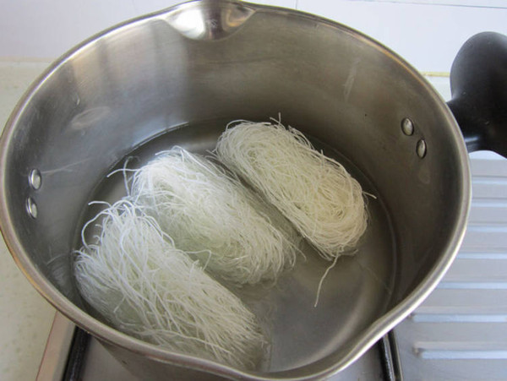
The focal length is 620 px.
Question: Planning a pinch grasp on the soaking noodle at pixel (162, 291): how wide is it? Tell me briefly.
Answer: roughly 0.046 meters

Question: Need the soaking noodle at pixel (162, 291)'s length. Answer in a sentence.
Answer: It's 0.104 meters long.

